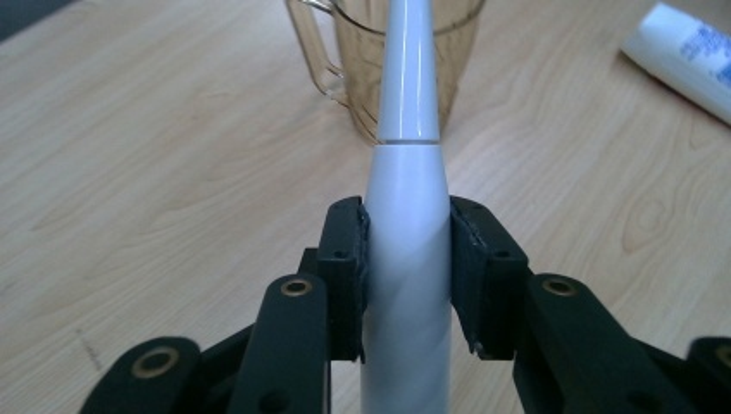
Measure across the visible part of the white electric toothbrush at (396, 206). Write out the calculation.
Real span ≈ 2.1 cm
Endpoints: (366, 206), (449, 206)
Apparent span = 449 - 366 = 83 px
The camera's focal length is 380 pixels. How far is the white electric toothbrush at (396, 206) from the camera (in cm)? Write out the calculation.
Depth = focal length · real span / apparent span = 380 · 2.1 / 83 = 9.6 cm
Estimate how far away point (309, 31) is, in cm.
22.6
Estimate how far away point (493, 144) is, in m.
0.259
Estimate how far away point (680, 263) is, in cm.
22.2
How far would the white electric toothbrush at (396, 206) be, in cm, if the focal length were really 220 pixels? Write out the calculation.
Depth = focal length · real span / apparent span = 220 · 2.1 / 83 = 5.6 cm
